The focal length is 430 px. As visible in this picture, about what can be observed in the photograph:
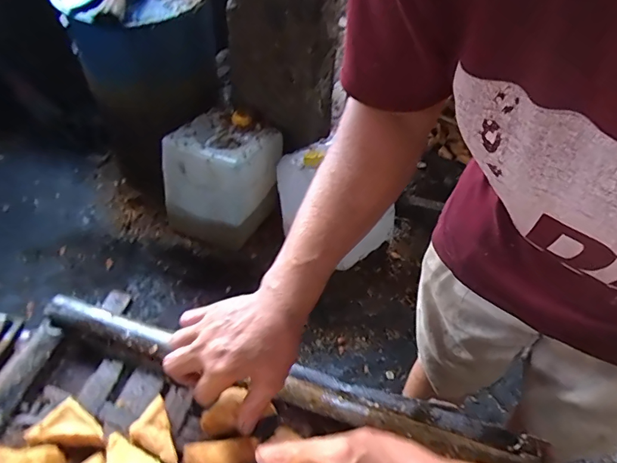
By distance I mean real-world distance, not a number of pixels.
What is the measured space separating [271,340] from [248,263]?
79.6 centimetres

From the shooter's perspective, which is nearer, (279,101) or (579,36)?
(579,36)

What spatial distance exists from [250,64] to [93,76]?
423 millimetres

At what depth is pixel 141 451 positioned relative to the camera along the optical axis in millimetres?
392

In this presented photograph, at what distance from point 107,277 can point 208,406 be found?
0.874 meters

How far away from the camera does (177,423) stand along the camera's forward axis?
0.442 metres

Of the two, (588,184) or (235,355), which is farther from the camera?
(235,355)

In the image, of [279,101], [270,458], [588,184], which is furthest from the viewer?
[279,101]

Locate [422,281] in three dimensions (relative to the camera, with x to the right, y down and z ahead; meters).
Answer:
(0.173, 0.075, 0.642)

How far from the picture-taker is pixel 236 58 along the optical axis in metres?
1.151

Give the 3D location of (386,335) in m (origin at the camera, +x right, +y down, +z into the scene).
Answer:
(0.220, 0.292, 1.196)

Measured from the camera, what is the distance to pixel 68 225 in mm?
1270

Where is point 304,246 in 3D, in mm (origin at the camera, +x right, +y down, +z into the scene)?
(-3, 14, 401)

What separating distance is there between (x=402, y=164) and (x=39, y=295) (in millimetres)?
1135

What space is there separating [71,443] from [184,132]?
829 millimetres

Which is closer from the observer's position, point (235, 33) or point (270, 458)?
point (270, 458)

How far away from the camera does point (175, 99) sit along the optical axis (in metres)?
1.411

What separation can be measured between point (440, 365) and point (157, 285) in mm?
817

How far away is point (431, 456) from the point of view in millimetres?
325

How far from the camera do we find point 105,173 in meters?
1.421

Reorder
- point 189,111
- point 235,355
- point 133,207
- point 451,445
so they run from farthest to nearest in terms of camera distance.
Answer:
point 189,111
point 133,207
point 451,445
point 235,355

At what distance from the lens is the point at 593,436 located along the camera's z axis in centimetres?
56.6

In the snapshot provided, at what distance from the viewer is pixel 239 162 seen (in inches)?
40.83
